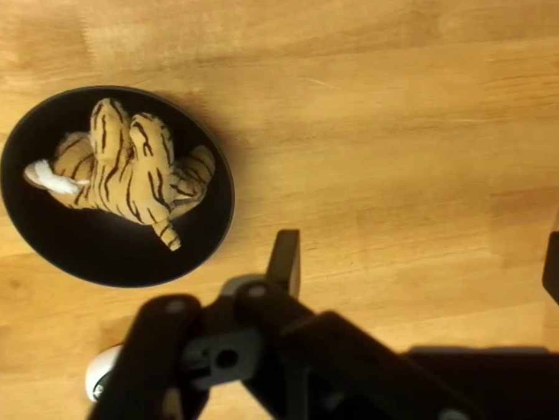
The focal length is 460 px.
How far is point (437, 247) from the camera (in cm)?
49.6
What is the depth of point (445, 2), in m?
0.39
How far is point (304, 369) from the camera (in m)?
0.09
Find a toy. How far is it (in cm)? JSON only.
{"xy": [113, 172], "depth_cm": 33.9}
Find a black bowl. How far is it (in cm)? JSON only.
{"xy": [105, 249], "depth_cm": 41.1}
